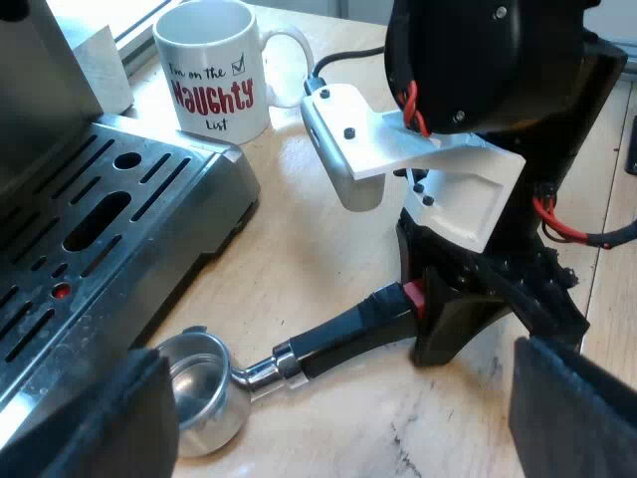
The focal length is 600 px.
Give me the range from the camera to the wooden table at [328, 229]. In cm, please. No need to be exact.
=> I'd estimate 45 cm.
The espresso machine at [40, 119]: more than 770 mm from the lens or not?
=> No
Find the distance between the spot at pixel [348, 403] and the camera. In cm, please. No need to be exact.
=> It's about 35 cm away.
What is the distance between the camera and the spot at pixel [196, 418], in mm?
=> I'd estimate 303 mm.
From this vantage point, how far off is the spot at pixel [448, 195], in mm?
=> I'd say 284 mm.
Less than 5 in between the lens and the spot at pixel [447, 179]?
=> No
